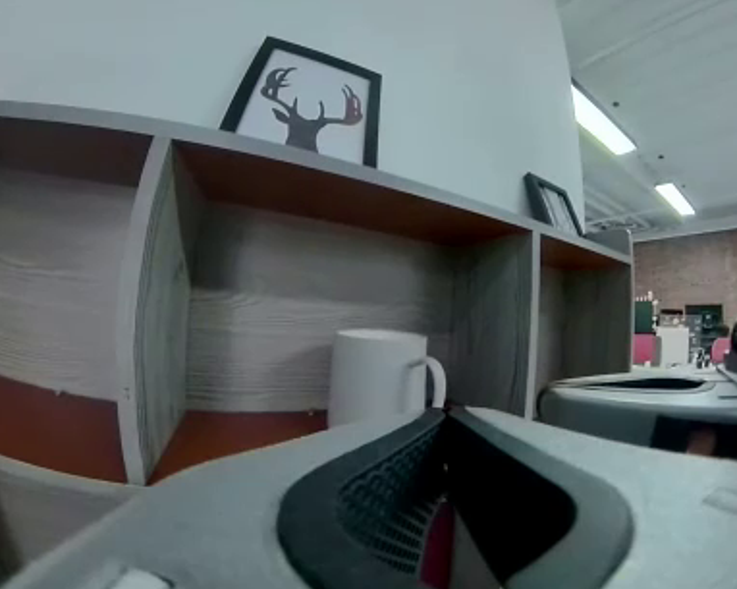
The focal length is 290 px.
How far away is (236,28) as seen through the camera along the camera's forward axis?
10.81 inches

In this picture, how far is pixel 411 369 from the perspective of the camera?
0.233 metres

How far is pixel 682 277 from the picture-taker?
2.810 meters

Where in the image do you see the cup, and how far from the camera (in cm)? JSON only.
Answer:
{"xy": [382, 379], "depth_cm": 22.9}

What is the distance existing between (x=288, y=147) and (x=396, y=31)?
0.352 meters

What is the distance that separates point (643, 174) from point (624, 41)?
201.2 cm

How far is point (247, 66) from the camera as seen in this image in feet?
0.929

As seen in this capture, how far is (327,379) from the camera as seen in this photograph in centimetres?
31.9

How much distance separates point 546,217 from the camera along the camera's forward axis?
0.385 metres

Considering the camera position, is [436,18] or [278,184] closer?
[278,184]

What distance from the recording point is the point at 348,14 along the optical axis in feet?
1.045

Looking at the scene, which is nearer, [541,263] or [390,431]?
[390,431]

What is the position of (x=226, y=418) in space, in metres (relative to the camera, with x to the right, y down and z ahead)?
(-0.138, 0.116, 0.271)

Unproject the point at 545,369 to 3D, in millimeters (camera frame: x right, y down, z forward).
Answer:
(285, 133, 419)

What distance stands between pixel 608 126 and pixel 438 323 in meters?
2.073

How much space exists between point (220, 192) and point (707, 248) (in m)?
5.495

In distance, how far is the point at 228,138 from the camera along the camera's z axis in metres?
0.165

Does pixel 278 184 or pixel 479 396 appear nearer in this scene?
pixel 278 184
